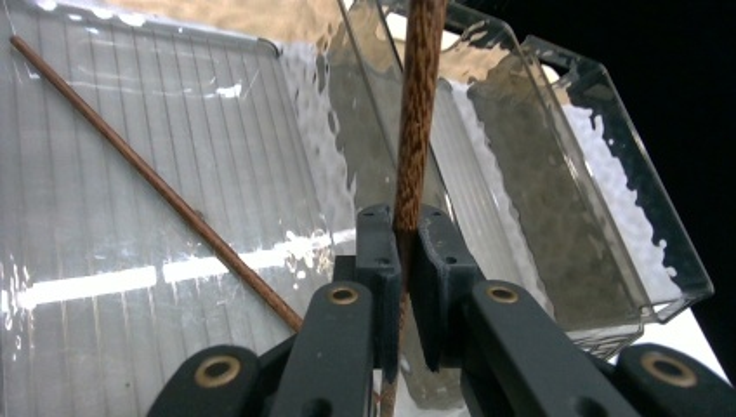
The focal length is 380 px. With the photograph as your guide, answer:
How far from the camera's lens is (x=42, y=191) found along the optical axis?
162 mm

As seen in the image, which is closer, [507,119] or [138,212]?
[138,212]

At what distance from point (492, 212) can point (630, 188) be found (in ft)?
0.607

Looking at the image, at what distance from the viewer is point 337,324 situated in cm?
6.2

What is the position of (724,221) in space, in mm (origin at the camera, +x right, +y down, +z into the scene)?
(711, 25, 746)

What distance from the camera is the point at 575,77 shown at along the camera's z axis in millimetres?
431

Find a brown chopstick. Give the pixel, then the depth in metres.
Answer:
(417,105), 0.078 metres

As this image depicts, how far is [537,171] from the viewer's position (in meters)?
0.321

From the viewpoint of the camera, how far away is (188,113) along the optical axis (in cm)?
21.5

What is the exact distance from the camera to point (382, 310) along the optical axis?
77mm

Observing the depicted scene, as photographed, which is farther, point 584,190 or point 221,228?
point 584,190

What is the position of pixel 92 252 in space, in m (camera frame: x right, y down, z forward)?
(-0.120, 0.019, 0.163)

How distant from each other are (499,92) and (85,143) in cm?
31.5

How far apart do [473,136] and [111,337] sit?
314mm

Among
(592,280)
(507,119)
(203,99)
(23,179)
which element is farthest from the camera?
(507,119)

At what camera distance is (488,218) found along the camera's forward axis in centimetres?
33.0

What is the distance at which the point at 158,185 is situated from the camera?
18.4cm

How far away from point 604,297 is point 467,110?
20.1cm
